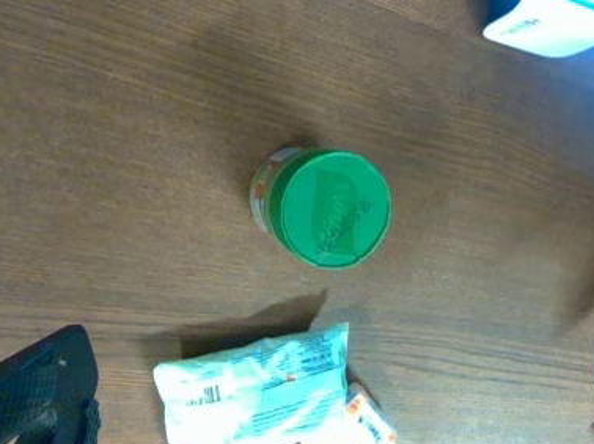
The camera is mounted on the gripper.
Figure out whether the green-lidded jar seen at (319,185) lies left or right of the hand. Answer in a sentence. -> Relative to my fingers, the green-lidded jar seen at (319,185) is on my left.
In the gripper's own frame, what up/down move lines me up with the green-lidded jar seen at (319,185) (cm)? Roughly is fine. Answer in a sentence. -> The up/down move of the end effector in its own frame that lines it up with the green-lidded jar seen at (319,185) is 6 centimetres down.
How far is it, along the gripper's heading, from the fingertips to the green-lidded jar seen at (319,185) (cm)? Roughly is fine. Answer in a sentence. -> The forward distance from the fingertips along the gripper's pointing direction to the green-lidded jar seen at (319,185) is 17 centimetres.
